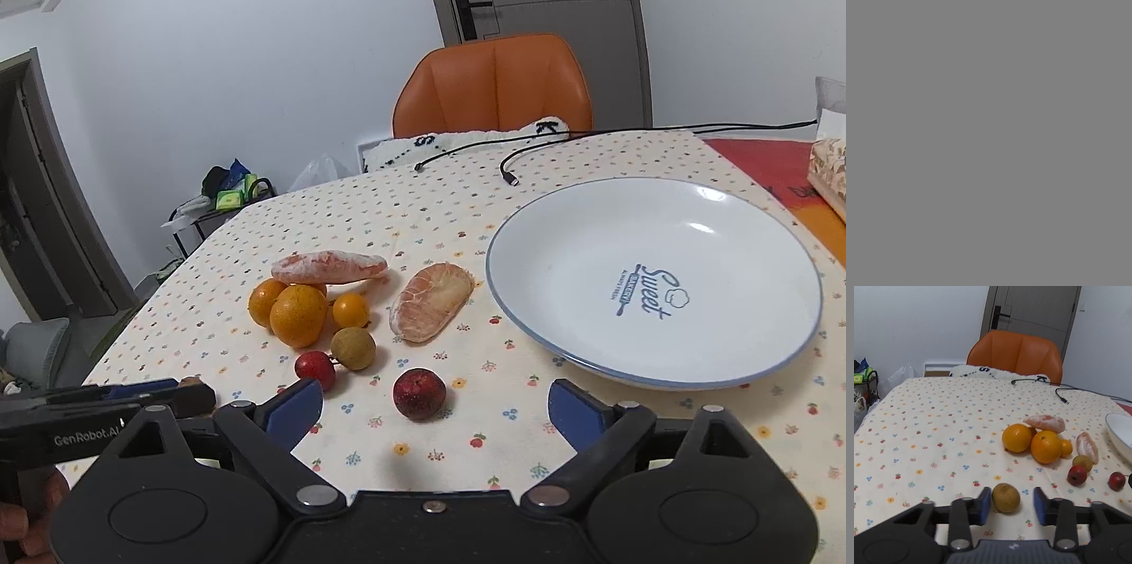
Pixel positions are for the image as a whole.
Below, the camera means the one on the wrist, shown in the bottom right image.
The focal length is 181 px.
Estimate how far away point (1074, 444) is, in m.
0.287
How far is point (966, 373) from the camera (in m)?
0.751
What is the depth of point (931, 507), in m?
0.089
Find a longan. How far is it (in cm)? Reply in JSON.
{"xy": [1006, 498], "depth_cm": 15.5}
